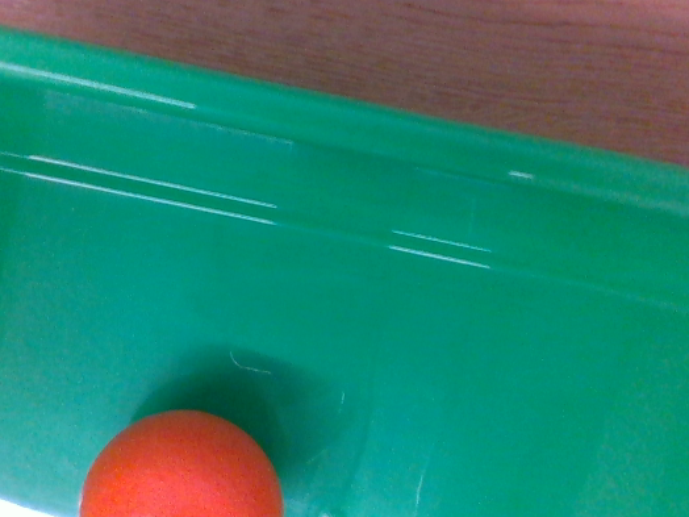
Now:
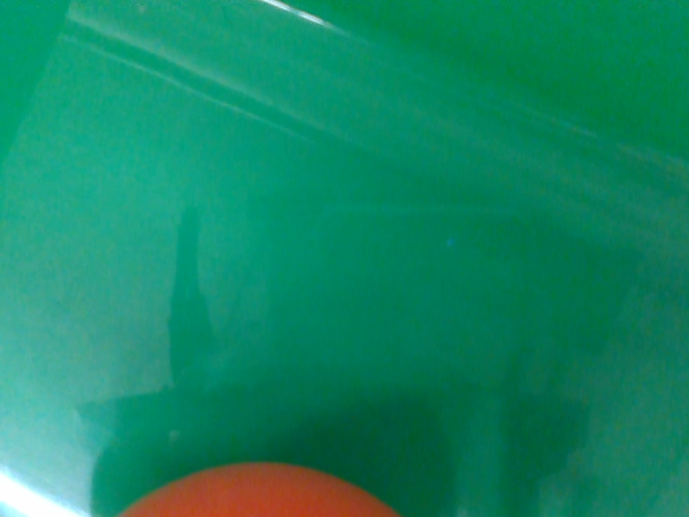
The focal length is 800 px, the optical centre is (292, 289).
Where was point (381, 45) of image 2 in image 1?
[188, 206]
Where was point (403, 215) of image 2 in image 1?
[216, 282]
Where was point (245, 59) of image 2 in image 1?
[124, 224]
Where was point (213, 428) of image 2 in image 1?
[147, 403]
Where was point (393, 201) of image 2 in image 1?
[210, 277]
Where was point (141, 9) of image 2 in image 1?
[69, 211]
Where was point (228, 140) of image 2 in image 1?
[124, 264]
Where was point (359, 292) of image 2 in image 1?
[203, 323]
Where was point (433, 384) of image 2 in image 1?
[248, 360]
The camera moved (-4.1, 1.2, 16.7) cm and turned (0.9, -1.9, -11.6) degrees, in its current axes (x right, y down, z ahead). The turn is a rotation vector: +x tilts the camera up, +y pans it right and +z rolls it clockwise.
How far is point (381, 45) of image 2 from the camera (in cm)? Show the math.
In image 1: (188, 206)
Lens distortion: small
Without the rotation = (188, 206) rotated by (-0.9, 1.9, 11.6) degrees = (232, 202)
Shift in y = 202 - 45 = 157 px
Pixels from centre = 202 - 289 = -87 px
Depth = (focal length · move down - pixels from centre · move ahead) / shift = (800 · 1.2 - (-87) · 16.7) / 157 = (960 - (-1452.9)) / 157 = 2412.9 / 157 = 15.4 cm
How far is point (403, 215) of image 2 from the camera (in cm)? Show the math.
In image 1: (216, 282)
Lens distortion: small
Without the rotation = (216, 282) rotated by (-0.9, 1.9, 11.6) degrees = (244, 282)
Shift in x = 244 - 403 = -159 px
Pixels from centre = 244 - 292 = -48 px
Depth = (focal length · move right - pixels from centre · move ahead) / shift = (800 · (-4.1) - (-48) · 16.7) / (-159) = (-3280 - (-801.6)) / (-159) = -2478.4 / (-159) = 15.6 cm
